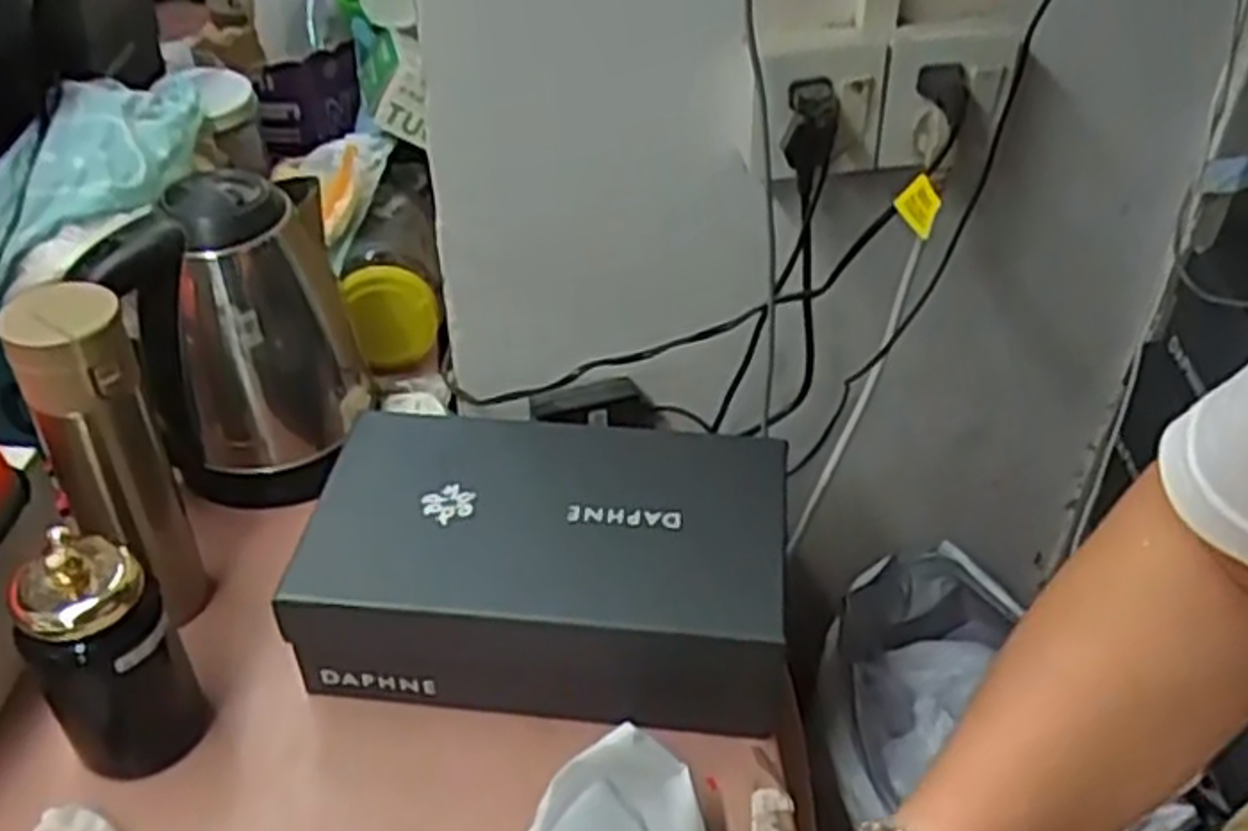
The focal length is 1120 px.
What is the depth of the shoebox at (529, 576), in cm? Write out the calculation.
Opposite edges: (272, 598), (786, 640)
Physical span: about 33.7 cm
Span in pixels = sqrt((786 - 272)^2 + (640 - 598)^2) = 516 px
Distance from the camera = focal length * physical span / span in pixels = 1120 * 33.7 / 516 = 73.1 cm
